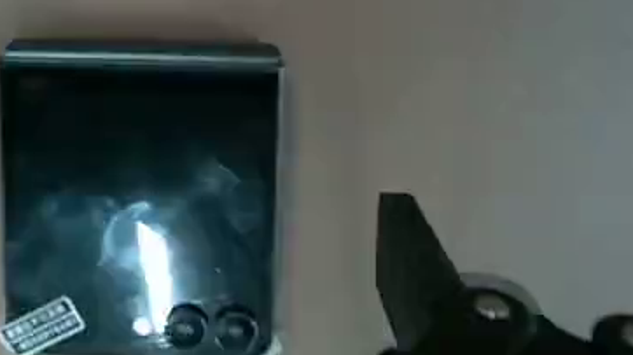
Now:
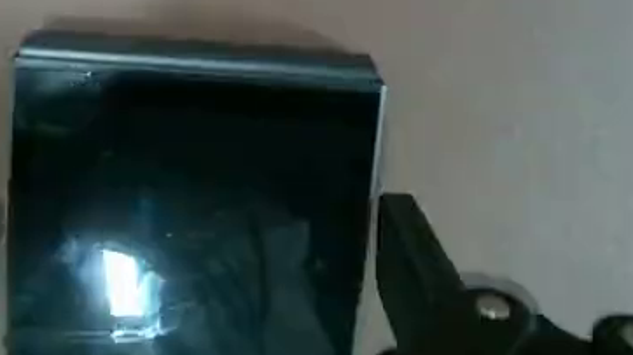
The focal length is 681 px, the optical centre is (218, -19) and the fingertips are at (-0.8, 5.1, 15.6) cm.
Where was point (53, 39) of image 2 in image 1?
[28, 44]
